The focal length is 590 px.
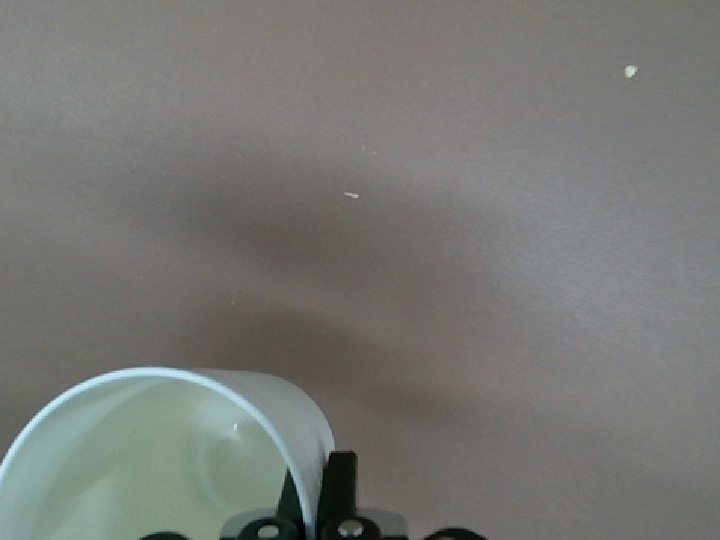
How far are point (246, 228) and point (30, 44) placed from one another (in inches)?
5.38

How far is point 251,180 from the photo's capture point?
0.862ft

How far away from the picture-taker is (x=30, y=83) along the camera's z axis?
275mm

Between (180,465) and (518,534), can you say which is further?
(518,534)

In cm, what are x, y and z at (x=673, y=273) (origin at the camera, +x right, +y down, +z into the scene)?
(13.1, 0.2, 24.1)

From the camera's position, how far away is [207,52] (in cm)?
26.3

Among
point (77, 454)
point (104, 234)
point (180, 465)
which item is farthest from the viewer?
point (104, 234)

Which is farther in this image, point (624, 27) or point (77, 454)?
point (624, 27)

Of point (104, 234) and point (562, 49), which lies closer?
point (562, 49)

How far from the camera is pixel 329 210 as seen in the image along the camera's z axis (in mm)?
259

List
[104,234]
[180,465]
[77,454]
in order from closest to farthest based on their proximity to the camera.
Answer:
[77,454]
[180,465]
[104,234]

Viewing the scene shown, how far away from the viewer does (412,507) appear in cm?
26.0

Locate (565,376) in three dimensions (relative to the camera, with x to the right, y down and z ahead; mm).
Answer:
(88, 45, 249)

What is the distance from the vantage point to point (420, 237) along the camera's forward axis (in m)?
0.254

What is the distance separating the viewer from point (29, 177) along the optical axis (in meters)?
0.277

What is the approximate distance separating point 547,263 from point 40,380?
0.243 m

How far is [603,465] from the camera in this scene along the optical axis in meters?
0.248

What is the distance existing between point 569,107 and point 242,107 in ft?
0.465

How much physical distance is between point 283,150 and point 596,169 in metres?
0.135

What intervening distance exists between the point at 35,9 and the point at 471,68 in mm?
205

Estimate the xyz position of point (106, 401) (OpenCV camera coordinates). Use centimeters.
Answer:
(-6.9, 3.6, 15.7)

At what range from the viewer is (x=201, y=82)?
0.865ft

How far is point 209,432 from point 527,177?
0.535ft
